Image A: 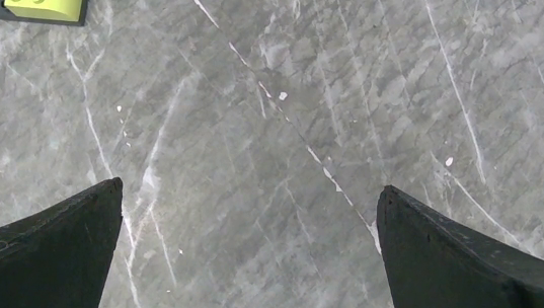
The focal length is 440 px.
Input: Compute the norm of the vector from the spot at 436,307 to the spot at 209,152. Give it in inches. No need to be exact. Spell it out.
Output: Ten inches.
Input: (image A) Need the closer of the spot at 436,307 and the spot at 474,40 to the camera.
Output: The spot at 436,307.
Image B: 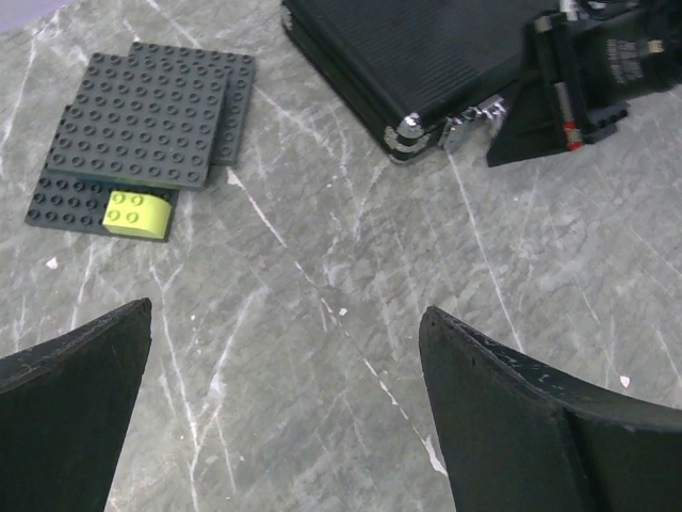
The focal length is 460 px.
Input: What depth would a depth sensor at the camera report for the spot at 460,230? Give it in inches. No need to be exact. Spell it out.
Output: Seventeen inches.
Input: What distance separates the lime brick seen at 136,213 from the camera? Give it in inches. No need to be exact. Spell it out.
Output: Fifteen inches.
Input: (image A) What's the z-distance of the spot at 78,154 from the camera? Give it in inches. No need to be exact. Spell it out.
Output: Thirteen inches.
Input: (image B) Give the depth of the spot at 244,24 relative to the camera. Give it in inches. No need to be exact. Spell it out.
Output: Nineteen inches.
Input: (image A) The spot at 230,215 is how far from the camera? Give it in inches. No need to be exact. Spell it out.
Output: Thirteen inches.
